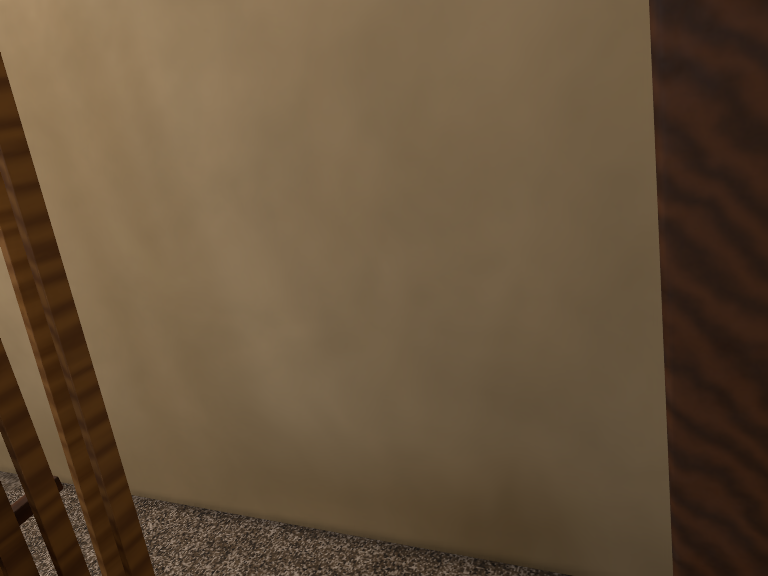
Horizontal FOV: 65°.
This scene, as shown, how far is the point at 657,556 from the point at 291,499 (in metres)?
0.878

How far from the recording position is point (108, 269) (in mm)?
1489

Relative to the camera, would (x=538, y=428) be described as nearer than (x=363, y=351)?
Yes

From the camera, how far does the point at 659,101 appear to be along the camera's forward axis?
1.474ft

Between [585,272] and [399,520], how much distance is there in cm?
79.8

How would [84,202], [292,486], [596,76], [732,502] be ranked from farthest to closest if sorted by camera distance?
[292,486] → [84,202] → [596,76] → [732,502]

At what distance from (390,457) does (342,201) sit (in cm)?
60.7

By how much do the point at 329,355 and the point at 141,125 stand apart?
61.8 centimetres

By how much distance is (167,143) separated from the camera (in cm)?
124.4

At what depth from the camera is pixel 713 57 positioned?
1.389 feet

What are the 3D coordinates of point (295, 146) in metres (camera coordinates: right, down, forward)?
(-0.164, -0.262, 1.126)

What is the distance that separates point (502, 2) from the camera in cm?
88.3

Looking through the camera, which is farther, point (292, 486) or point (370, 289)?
point (292, 486)

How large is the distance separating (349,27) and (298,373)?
746 millimetres

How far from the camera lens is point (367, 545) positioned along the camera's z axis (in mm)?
1523

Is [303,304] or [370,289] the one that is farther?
[303,304]

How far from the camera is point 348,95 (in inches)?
40.98

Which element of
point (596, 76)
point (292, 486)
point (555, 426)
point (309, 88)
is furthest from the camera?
point (292, 486)

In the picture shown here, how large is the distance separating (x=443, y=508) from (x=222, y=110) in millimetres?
978

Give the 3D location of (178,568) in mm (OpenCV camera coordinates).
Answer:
(-537, 733, 1588)

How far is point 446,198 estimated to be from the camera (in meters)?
1.051

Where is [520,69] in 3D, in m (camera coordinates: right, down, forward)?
(0.205, -0.328, 0.913)

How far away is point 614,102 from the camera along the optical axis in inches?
34.70
